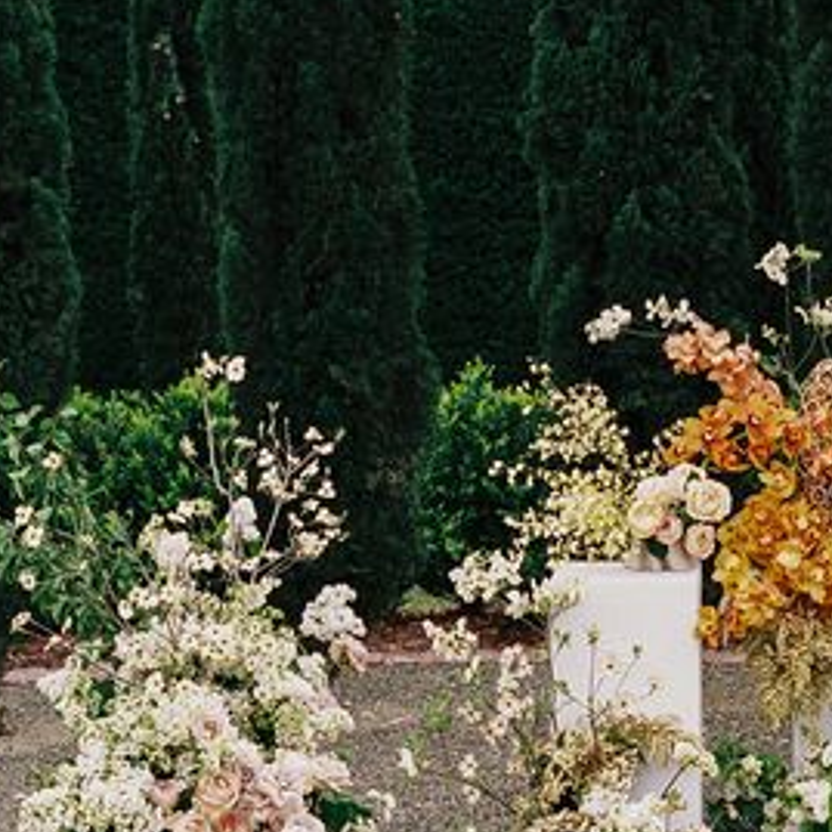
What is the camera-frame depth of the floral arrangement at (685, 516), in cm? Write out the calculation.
Edges: (626, 513), (731, 513)
Actual size across the line of sight ≈ 28.3 cm
Size in pixels = 731 − 626 = 105 px
Focal length ≈ 2220 px
Depth = focal length × actual size / size in pixels = 2220 × 28.3 / 105 = 598.3 cm
